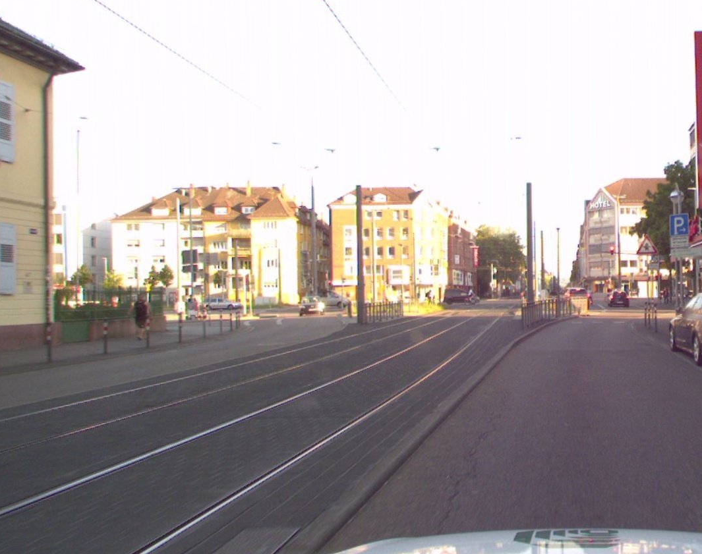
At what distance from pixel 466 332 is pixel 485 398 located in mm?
13457

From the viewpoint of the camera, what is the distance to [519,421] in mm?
7321

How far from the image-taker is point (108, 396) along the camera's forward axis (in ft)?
36.9

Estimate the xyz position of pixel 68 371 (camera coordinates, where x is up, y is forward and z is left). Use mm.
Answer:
(-2065, 16575, 5659)

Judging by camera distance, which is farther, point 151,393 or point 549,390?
point 151,393

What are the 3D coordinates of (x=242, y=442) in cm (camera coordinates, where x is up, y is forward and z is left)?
(-162, 697, 94)

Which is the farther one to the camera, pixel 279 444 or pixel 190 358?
pixel 190 358

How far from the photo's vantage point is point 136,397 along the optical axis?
10.9 metres

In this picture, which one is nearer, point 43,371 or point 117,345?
point 43,371

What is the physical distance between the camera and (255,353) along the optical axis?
18.6 m

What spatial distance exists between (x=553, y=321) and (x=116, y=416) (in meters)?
21.8

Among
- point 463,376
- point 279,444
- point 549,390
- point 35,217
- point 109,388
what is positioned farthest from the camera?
point 35,217

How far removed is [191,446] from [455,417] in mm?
2810

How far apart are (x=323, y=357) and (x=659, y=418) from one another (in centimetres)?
1002

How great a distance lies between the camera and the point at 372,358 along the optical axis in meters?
14.9

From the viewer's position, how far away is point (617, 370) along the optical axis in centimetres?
1113

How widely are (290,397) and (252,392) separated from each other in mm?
672

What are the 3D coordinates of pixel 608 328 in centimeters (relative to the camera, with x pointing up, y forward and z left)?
(-202, 2378, -1018)

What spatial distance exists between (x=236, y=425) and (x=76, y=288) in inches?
737

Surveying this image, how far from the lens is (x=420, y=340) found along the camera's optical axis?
767 inches

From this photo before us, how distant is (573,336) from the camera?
1995 cm

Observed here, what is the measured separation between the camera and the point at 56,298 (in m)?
24.3

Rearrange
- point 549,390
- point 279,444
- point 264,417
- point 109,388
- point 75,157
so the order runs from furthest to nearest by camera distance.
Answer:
1. point 75,157
2. point 109,388
3. point 549,390
4. point 264,417
5. point 279,444
